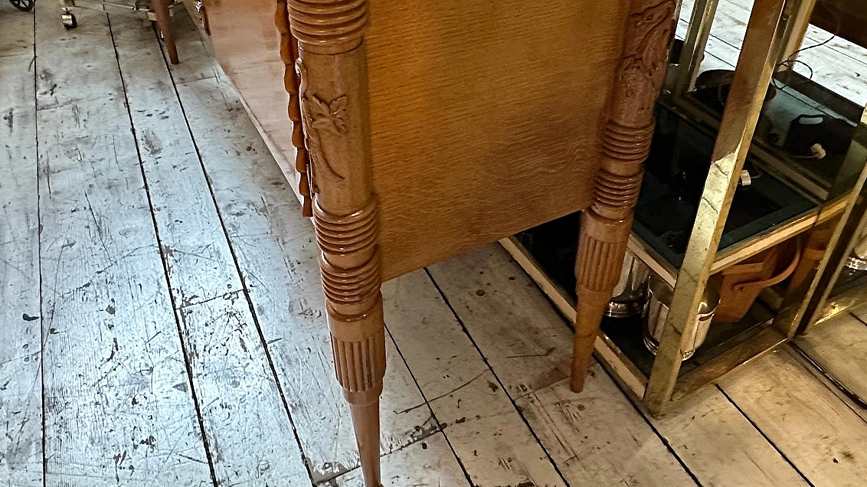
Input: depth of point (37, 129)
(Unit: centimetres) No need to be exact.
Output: 268
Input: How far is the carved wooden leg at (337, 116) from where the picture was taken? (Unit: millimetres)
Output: 1278
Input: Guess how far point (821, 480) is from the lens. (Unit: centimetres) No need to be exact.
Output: 180
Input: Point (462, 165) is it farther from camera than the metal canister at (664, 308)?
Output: no
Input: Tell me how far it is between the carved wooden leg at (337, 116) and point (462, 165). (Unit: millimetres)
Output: 261
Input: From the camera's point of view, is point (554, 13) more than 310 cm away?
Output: no
